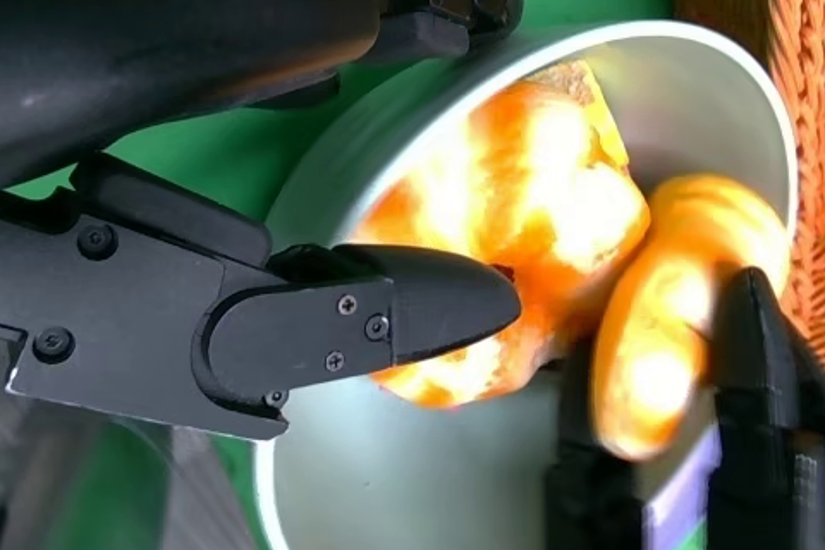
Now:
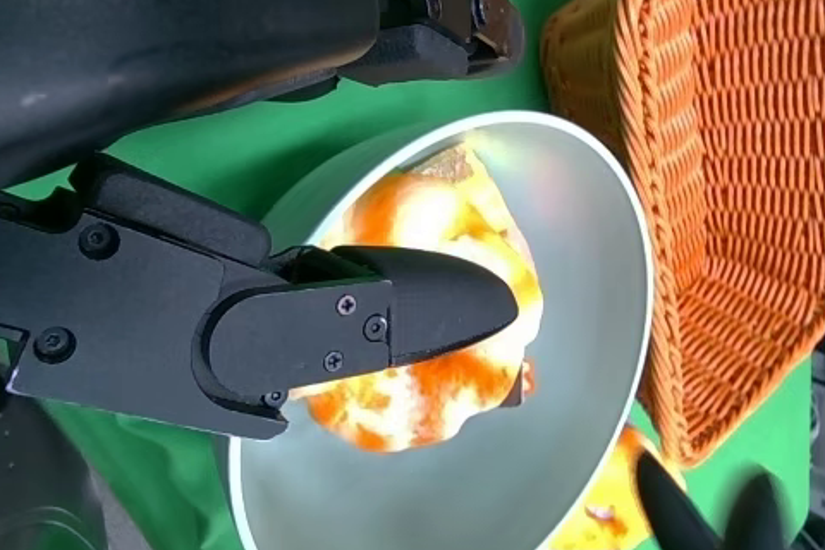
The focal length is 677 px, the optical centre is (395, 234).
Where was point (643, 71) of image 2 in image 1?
out of view
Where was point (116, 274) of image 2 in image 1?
on the gripper
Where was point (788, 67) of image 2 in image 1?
out of view
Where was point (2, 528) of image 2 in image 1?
[73, 418]
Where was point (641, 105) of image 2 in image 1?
[800, 10]
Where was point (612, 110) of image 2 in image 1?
[756, 16]
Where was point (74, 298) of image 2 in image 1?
on the gripper
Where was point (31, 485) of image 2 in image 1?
hidden
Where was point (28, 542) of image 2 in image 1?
[93, 435]
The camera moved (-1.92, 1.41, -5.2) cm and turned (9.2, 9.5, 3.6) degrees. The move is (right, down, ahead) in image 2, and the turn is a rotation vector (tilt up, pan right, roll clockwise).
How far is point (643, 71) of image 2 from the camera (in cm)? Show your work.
Match in image 1: out of view, so can't triangulate
Estimated depth: about 27.1 cm
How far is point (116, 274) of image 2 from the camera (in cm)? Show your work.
Match in image 1: it moves with the camera, so can't triangulate
Estimated depth: about 8.8 cm
